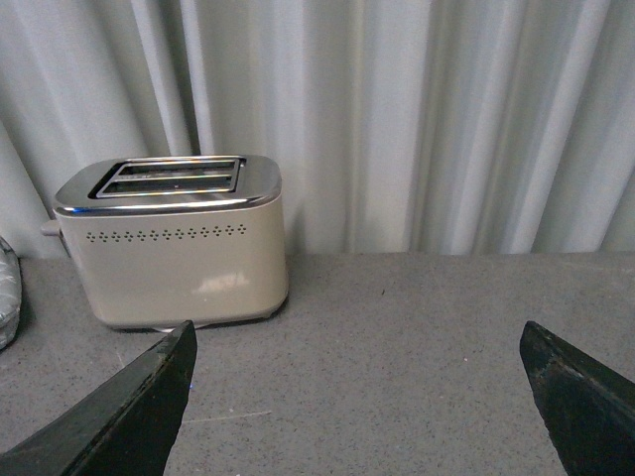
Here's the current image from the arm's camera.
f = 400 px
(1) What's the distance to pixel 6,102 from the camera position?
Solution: 55.6cm.
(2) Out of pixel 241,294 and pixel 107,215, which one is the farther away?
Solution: Pixel 241,294.
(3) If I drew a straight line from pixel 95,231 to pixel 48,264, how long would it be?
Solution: 31.7cm.
